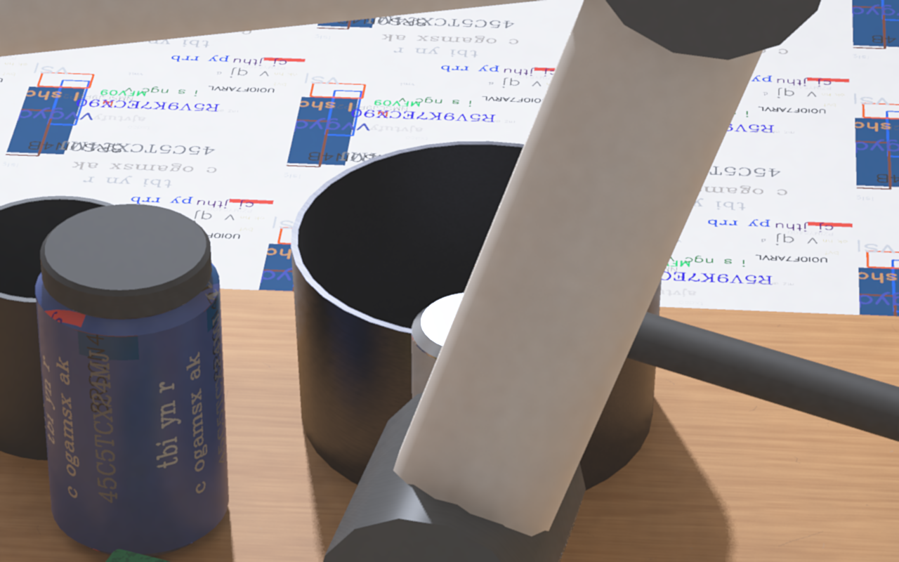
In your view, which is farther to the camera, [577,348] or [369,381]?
[369,381]

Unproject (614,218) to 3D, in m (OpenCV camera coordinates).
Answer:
(0.056, -0.021, 1.259)

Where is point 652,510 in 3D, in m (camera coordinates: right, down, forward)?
(0.092, 0.103, 1.691)

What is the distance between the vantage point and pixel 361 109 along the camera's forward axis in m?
3.209

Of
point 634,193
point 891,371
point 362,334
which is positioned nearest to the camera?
point 634,193

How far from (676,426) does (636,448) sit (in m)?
0.030

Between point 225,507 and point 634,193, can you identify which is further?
point 225,507

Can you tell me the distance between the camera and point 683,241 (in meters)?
3.031

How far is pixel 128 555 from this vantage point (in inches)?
62.87

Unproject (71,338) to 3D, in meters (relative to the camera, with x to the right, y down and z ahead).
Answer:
(-0.161, 0.025, 1.600)

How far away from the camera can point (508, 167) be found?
5.844 ft

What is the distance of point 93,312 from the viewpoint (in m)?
1.591

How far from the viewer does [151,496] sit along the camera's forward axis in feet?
5.374

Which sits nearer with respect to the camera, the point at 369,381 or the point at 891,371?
the point at 369,381

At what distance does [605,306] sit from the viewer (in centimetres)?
128.3

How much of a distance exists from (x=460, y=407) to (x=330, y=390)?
376 millimetres

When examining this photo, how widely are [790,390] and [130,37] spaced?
41.7 cm

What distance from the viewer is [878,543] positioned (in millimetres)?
1670

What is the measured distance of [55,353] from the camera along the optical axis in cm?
161.2

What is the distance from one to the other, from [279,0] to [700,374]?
0.430 metres

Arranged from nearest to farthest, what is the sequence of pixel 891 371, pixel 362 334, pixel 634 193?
pixel 634 193, pixel 362 334, pixel 891 371

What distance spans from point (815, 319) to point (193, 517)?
0.346 meters

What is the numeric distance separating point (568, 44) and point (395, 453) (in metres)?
0.199
